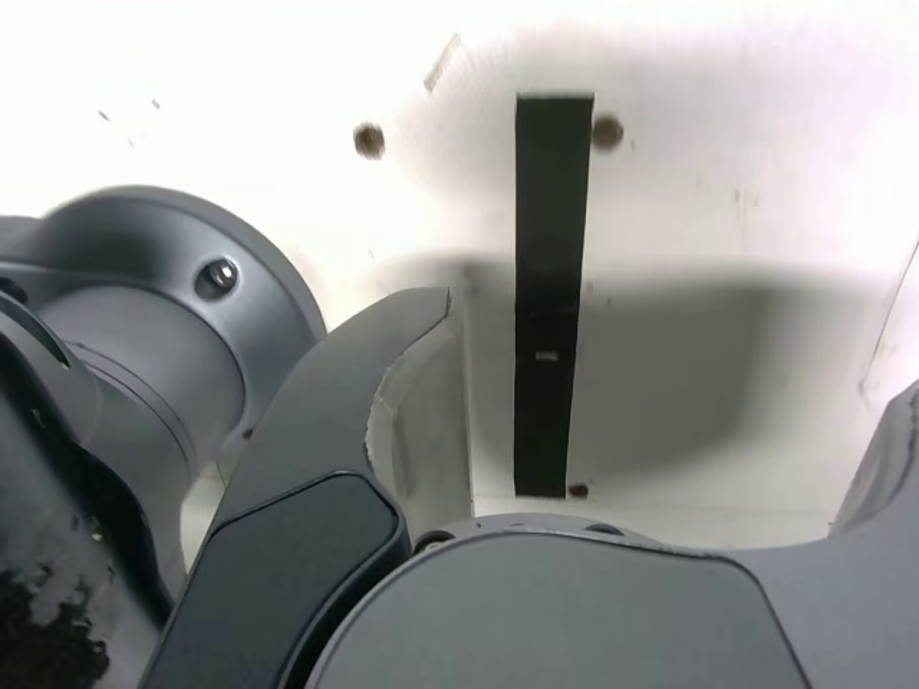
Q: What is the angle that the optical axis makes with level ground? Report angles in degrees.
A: 57 degrees.
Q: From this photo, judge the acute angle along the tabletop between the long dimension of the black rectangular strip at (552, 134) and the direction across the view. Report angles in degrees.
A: 87 degrees.
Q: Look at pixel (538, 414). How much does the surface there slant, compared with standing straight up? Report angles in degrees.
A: 90 degrees.
